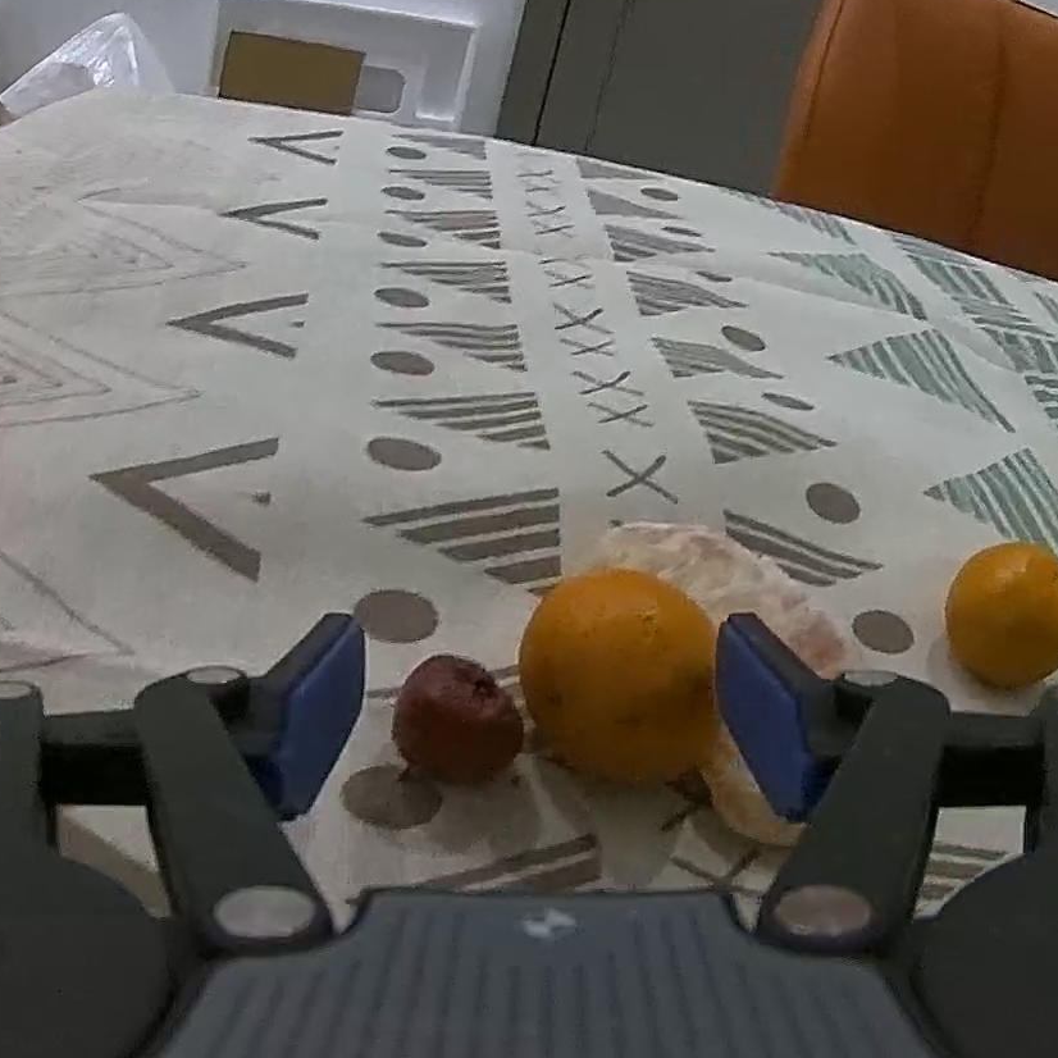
Between the dark red fruit at (x=456, y=719) and the small orange at (x=1013, y=612), the nearer to the camera turns out to be the dark red fruit.
